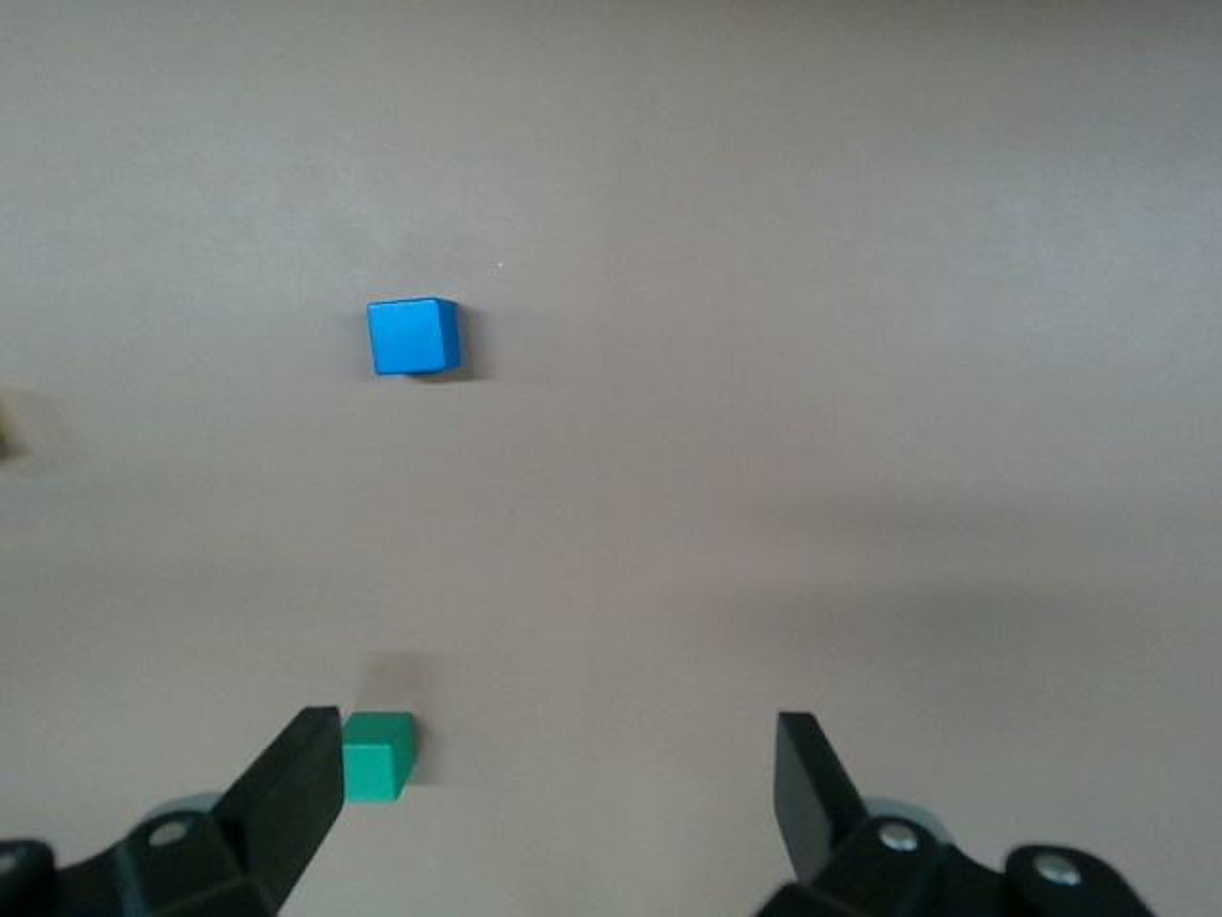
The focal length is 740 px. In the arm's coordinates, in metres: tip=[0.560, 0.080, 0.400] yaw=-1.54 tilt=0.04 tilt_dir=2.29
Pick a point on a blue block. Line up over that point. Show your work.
Blue block: at (413, 333)
Spot straight below the gripper: (614, 463)
Offset right in the image ≈ -0.131 m
Offset up in the image ≈ 0.098 m
Image right, in the arm's axes = (cos(yaw), sin(yaw)) = (cos(-1.54), sin(-1.54)) = (0.031, -1.000)
Image up, in the arm's axes = (-sin(yaw), cos(yaw)) = (1.000, 0.031)
Move = offset right · image right + offset up · image up = -0.131 · (0.031, -1.000) + 0.098 · (1.000, 0.031) = (0.094, 0.134) m
Goal = tip + move = (0.560, 0.080) + (0.094, 0.134) = (0.654, 0.214) m
Distance to move = √(0.094² + 0.134²) = 0.164 m
Lined up before moving (within 0.02 m)? 0.164 ≥ 0.02, so no
